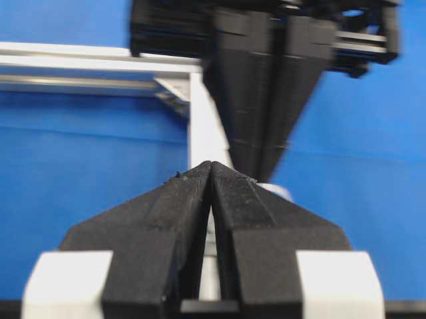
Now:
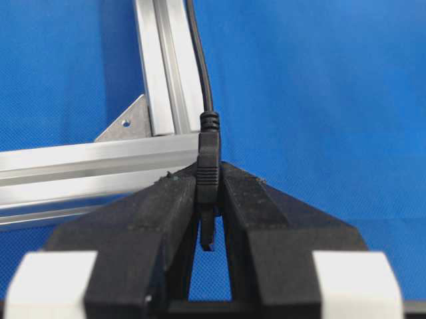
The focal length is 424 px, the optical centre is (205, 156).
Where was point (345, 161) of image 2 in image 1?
out of view
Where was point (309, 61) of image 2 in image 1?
out of view
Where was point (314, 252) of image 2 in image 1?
on the gripper
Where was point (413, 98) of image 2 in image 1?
out of view
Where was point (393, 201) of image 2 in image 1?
out of view
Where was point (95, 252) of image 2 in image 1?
on the gripper
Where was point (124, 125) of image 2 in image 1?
out of view
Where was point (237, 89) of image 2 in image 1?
out of view
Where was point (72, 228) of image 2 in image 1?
on the gripper
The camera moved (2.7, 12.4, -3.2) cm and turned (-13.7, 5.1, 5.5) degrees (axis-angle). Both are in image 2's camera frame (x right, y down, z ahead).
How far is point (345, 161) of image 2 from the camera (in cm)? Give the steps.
In image 1: out of view, so can't triangulate
Depth by eye ≈ 25.2 cm
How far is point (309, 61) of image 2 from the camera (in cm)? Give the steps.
In image 1: out of view, so can't triangulate
Depth by eye ≈ 28.9 cm
